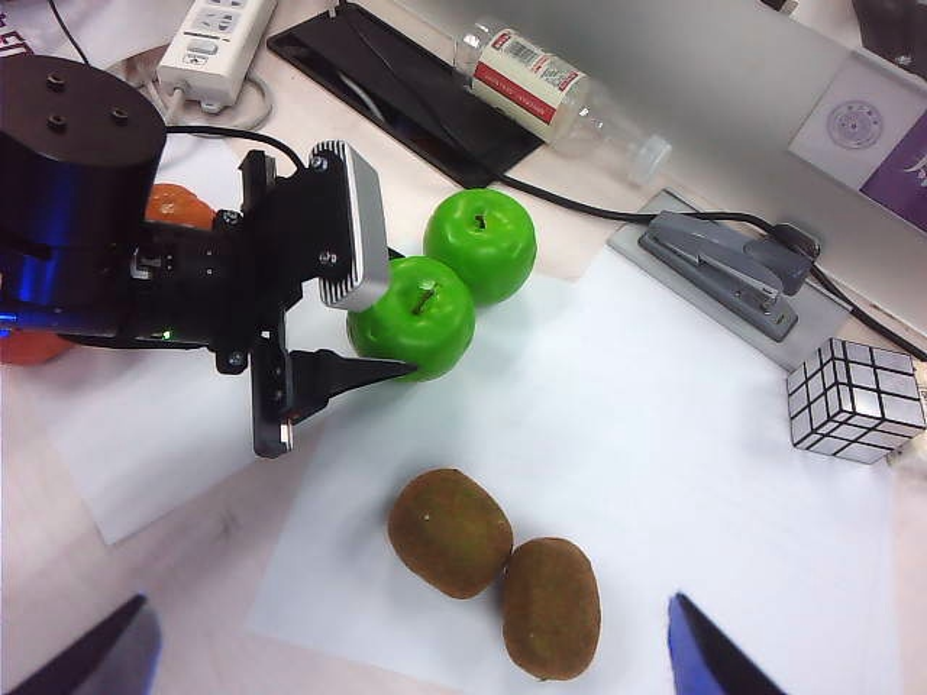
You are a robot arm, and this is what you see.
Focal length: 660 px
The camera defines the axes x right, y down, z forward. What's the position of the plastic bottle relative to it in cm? [5.1, -21.9, 55.9]
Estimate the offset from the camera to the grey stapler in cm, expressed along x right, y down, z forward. [20.8, -5.3, 49.8]
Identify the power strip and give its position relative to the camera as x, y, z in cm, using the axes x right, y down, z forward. [-21.7, -22.8, 53.7]
